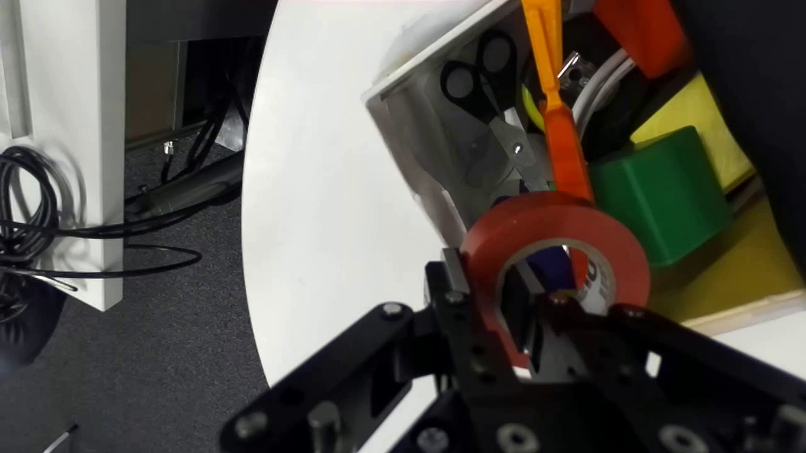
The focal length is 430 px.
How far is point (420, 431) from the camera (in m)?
0.077
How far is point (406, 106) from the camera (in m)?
0.253
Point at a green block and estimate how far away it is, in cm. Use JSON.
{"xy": [656, 184], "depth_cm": 18.6}
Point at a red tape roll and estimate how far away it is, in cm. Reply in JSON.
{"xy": [538, 221], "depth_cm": 14.6}
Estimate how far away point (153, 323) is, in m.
1.747
